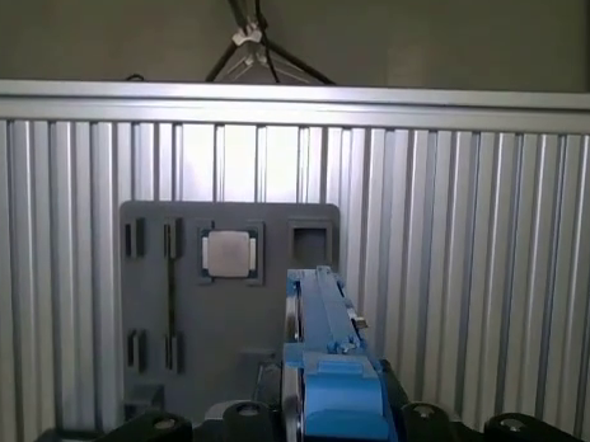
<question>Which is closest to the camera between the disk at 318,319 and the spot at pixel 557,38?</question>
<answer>the disk at 318,319</answer>
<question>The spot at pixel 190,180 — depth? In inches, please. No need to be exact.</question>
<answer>about 19 inches</answer>
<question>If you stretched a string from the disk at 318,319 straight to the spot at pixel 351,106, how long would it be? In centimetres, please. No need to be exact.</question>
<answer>about 33 centimetres</answer>
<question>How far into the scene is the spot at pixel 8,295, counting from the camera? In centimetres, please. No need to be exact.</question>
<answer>about 48 centimetres</answer>
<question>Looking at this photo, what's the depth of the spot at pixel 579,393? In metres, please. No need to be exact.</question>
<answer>about 0.49 metres</answer>
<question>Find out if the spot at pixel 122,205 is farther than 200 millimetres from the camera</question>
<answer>yes</answer>
